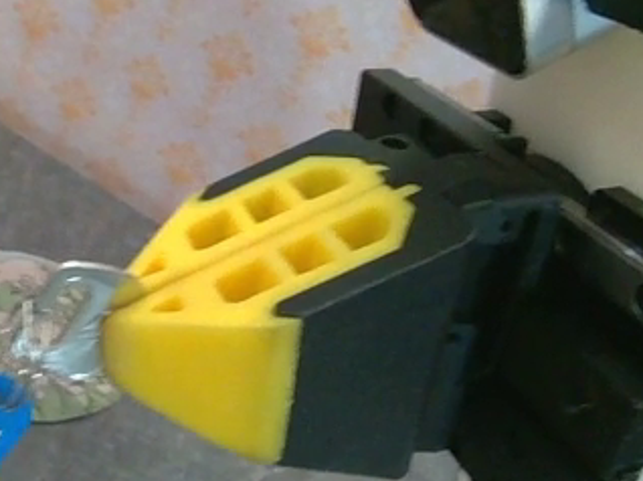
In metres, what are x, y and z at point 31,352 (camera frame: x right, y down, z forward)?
(-0.053, 0.021, 0.140)

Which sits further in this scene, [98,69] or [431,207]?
[98,69]

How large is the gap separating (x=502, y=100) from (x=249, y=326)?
0.088m

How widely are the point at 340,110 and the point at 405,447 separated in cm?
61.5

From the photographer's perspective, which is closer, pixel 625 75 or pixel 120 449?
pixel 625 75

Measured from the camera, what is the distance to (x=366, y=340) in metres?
0.147

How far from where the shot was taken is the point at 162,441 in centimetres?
54.4

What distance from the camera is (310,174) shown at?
17.0cm

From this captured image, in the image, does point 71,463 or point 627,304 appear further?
point 71,463

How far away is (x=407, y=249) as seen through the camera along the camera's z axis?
0.478 feet

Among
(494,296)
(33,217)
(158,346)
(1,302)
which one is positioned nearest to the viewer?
(158,346)

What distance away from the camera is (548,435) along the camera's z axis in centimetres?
16.4

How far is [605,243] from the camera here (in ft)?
0.512

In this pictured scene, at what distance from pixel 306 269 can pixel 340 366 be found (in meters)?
0.020

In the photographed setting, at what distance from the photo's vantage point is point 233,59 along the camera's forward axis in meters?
0.773

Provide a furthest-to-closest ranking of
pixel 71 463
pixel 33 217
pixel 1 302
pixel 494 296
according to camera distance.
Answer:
pixel 33 217 → pixel 1 302 → pixel 71 463 → pixel 494 296

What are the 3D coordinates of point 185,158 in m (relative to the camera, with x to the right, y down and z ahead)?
(-0.144, -0.086, 0.829)

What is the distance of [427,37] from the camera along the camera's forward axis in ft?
2.349

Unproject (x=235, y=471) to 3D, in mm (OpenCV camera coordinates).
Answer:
(-60, 163, 554)

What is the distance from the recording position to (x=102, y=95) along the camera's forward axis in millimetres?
828

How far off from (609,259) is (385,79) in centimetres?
7.2

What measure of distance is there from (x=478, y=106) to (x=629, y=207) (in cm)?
58.0

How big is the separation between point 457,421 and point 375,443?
0.026 metres
